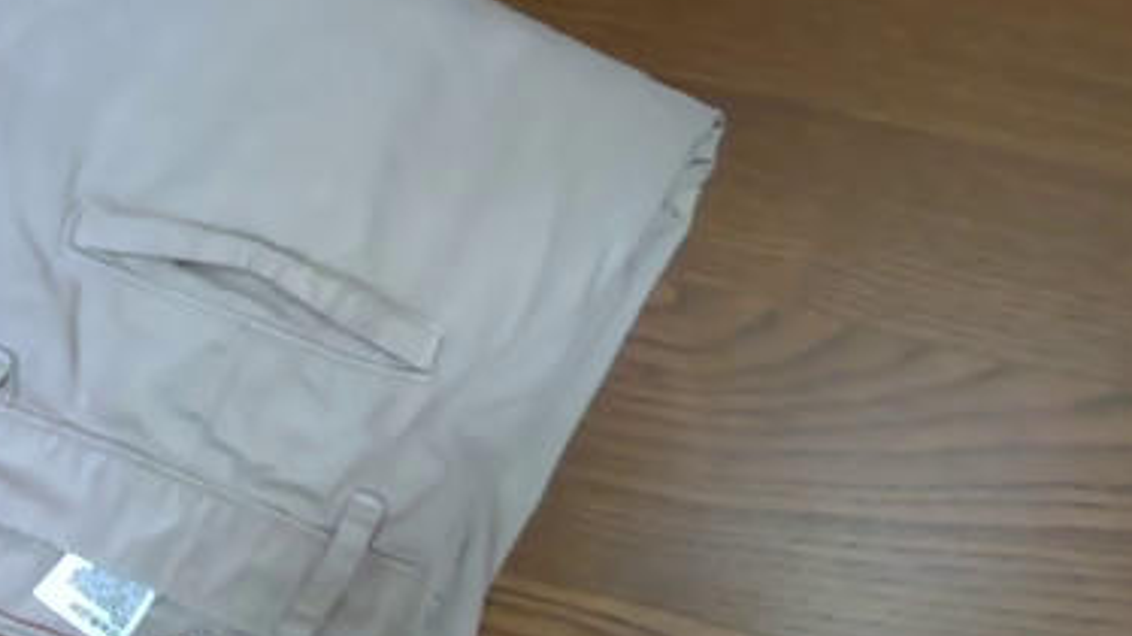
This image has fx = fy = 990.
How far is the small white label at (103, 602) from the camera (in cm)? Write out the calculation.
True size ≈ 3.4 cm
Endpoints: (54, 570), (137, 625)
Apparent size = √((137 − 54)² + (625 − 570)²) = 100 px
Depth = focal length × true size / apparent size = 990 × 3.4 / 100 = 33.7 cm
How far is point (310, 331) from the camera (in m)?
0.34
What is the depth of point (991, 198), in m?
0.40
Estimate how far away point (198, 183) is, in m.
0.34
